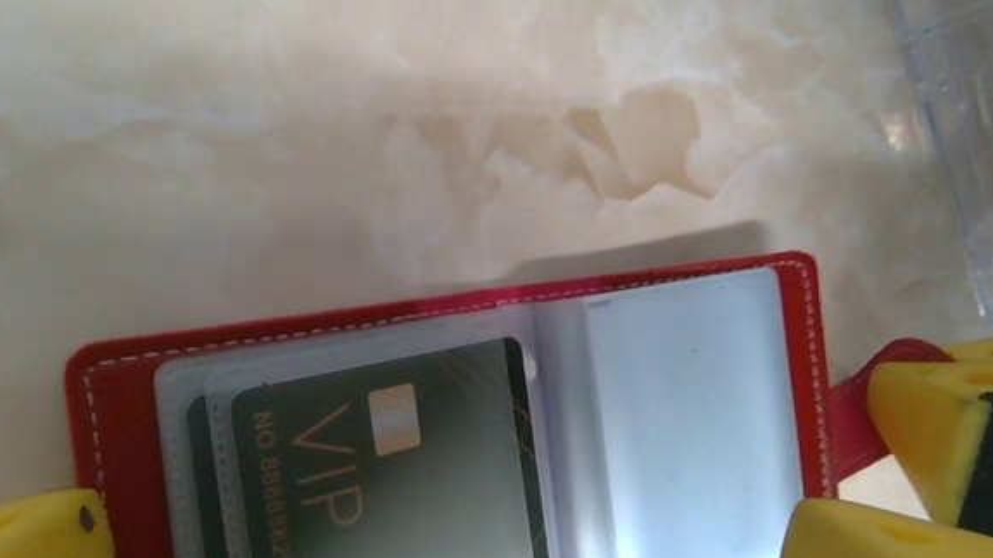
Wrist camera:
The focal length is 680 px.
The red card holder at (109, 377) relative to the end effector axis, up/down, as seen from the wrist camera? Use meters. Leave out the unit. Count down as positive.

-0.014

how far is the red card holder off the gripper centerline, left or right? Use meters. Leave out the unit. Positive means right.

-0.051

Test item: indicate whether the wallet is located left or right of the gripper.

right

